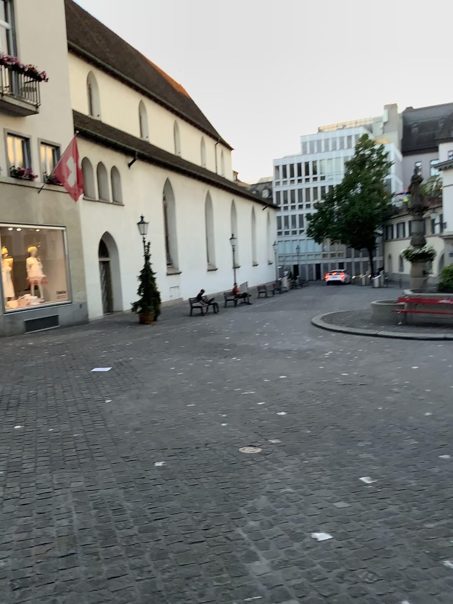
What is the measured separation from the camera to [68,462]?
13.1 ft

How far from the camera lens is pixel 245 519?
9.66 ft

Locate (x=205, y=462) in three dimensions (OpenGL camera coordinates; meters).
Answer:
(-0.16, -1.30, -3.91)

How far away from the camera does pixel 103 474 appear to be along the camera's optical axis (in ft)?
12.2

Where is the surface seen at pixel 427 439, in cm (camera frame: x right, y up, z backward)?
(179, -127, -445)

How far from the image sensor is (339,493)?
10.8 ft

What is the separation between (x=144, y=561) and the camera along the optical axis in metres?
2.52

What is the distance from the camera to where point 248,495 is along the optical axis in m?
3.28

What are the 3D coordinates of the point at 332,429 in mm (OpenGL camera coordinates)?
(1018, -1273, -4758)

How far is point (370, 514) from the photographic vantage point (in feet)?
9.81

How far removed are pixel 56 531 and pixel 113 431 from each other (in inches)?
75.2

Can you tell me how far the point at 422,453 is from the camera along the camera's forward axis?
410cm

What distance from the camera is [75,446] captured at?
14.5 ft

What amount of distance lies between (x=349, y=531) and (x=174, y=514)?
3.36 feet
